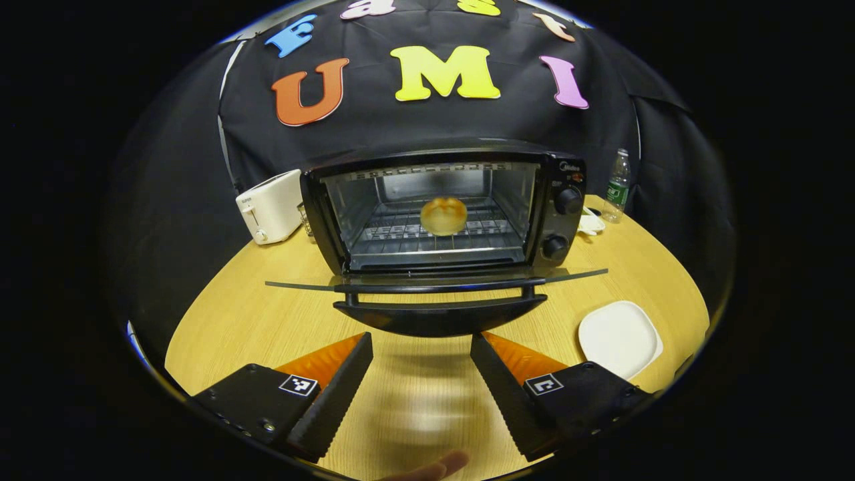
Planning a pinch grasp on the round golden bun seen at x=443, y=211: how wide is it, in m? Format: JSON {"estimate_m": 0.064}
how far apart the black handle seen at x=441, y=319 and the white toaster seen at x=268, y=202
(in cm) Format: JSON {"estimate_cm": 45.3}
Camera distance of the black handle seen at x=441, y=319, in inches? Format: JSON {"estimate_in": 4.4}
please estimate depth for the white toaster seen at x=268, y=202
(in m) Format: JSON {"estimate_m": 0.362}
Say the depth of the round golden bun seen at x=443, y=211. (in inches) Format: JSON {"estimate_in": 11.1}
